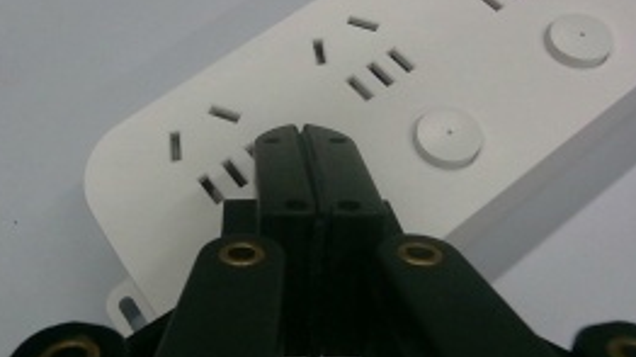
Q1. What does the round white button at [447, 132] measure across?
A1. 1.4 cm

Q2. What's the depth of the white power strip at [515, 27] in this frame?
1) 1.2 cm 2) 12.7 cm 3) 5.8 cm 4) 2.6 cm
A2. 2

Q3. distance the round white button at [447, 132] and the white power strip at [515, 27]
1) 1.8 cm 2) 6.8 cm 3) 3.6 cm 4) 1.0 cm
A3. 3

